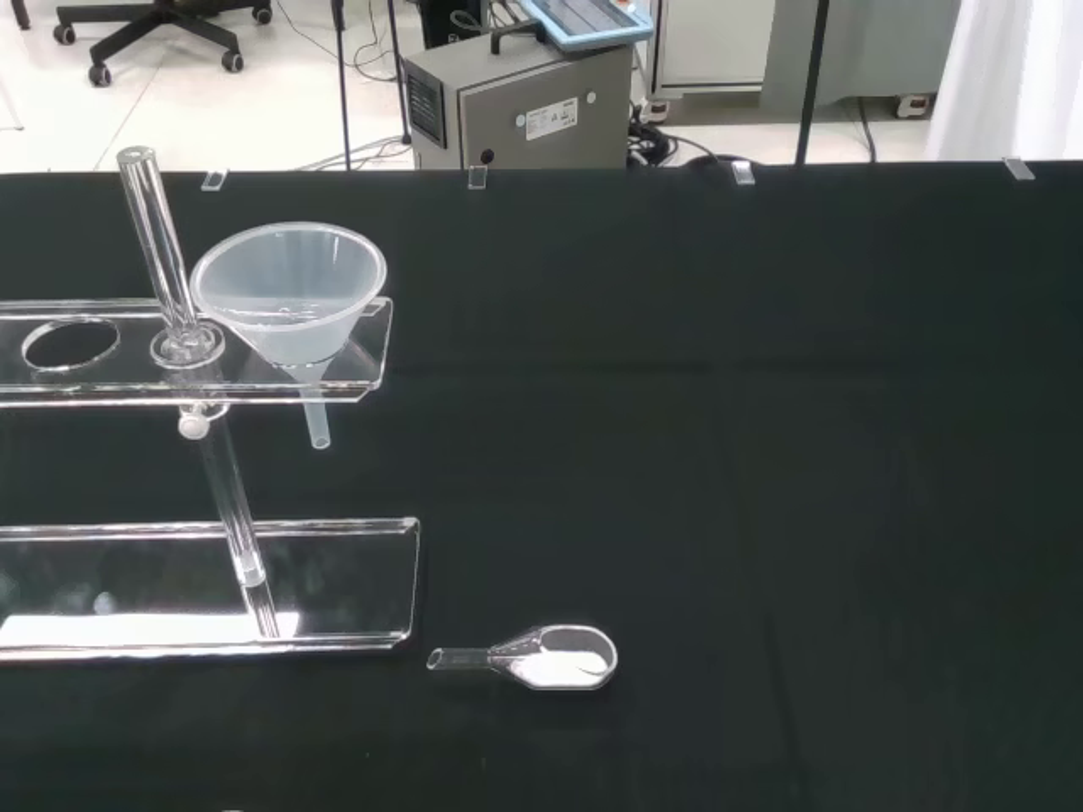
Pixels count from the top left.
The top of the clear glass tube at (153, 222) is 28.6 centimeters above the tabletop.
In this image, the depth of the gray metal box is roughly 200.4 centimeters.
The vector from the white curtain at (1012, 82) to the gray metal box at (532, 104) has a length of 89.5 centimeters.
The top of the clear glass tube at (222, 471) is 12.8 centimeters above the tabletop.
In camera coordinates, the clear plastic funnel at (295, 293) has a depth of 52.5 centimeters.
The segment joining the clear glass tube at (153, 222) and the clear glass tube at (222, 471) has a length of 15.7 centimeters.
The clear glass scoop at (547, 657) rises 1.8 centimeters from the tabletop.
